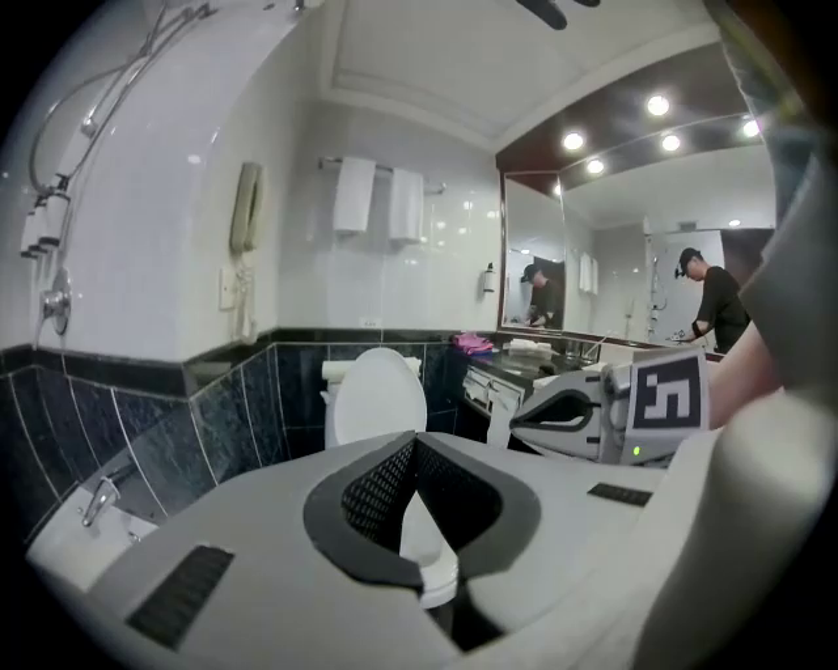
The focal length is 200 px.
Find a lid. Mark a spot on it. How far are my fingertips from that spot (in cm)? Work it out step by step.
Where the fingertips would meet: pixel (431, 424), depth ≈ 11.0 cm
Lid: pixel (380, 398), depth ≈ 71.9 cm
Forward = object depth - fingertip depth = 71.9 - 11.0 = 60.9 cm
Right of the fingertips ≈ -14.8 cm
Down from the fingertips ≈ 19.4 cm
Distance = √(forward² + right² + down²) = √(60.9² + (-14.8)² + 19.4²) = 65.6 cm
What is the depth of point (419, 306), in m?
0.964
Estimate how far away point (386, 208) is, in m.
0.836
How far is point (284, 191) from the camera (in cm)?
60.3
